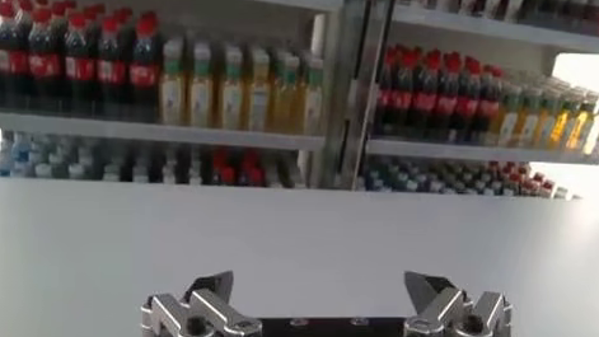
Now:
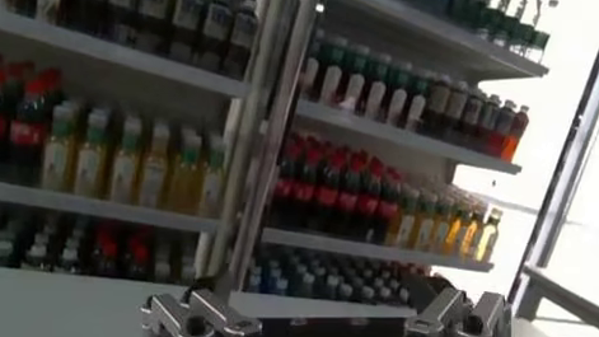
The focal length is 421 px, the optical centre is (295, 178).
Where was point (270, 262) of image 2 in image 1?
[371, 173]
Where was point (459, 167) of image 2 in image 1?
[562, 56]
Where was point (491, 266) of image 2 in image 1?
out of view
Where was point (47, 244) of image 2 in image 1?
[175, 175]
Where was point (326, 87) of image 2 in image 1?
out of view
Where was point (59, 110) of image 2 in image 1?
[167, 48]
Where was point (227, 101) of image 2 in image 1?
[310, 18]
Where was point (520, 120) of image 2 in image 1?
out of view
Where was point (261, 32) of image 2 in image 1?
out of view
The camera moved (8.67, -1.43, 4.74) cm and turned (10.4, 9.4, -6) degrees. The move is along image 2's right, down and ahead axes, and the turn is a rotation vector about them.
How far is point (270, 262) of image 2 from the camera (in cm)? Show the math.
In image 1: (371, 173)
Lens distortion: small
Corrected for the turn = (371, 173) rotated by (-10.4, -9.4, 6) degrees = (298, 254)
Disparity in x = 298 - 270 = 28 px
Pixels from centre = 298 - 295 = 3 px
Depth = (focal length × move right - pixels from centre × move ahead) / disparity = (421 × 8.67 - 3 × 4.74) / 28 = (3650.07 - 14.22) / 28 = 3635.85 / 28 = 129.9 cm
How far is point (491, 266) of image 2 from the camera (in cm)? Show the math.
In image 1: out of view, so can't triangulate
Depth ≈ 145.4 cm
